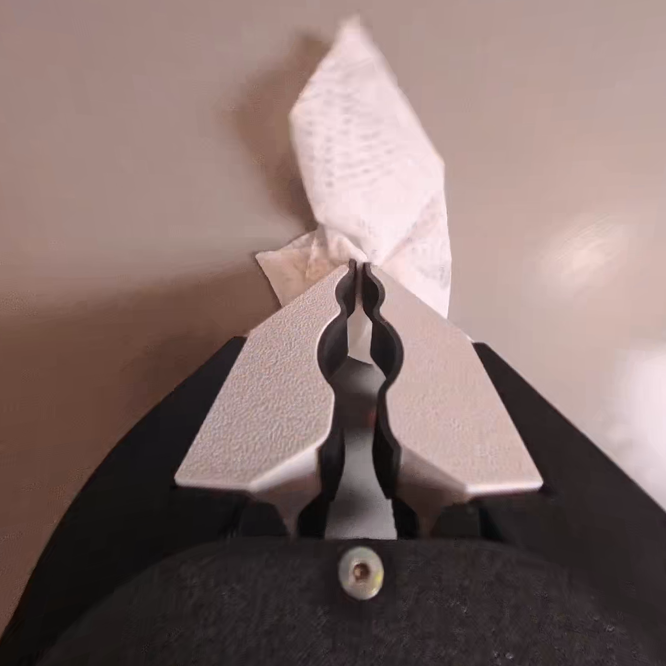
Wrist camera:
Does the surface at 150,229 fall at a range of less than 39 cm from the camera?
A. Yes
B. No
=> A.
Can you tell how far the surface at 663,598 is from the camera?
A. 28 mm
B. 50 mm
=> B.
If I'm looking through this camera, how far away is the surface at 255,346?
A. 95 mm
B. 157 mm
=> A.
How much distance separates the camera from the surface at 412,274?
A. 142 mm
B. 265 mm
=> A.
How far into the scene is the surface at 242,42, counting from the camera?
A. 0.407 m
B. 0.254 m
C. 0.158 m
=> C.
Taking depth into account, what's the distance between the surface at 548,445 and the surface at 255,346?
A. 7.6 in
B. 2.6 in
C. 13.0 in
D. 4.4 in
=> B.
